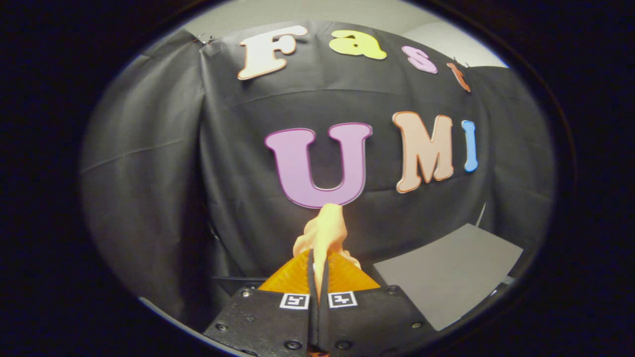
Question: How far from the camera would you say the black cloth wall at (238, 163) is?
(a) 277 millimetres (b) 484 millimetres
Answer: b

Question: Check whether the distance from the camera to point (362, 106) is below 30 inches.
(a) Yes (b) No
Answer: a

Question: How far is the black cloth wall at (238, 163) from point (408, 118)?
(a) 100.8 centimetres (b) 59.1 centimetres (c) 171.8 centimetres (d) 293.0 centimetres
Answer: b

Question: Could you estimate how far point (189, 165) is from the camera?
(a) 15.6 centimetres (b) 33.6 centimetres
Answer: b

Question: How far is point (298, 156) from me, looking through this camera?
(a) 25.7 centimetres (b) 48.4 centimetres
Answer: b

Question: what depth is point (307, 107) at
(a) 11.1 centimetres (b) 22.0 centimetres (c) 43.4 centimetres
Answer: c

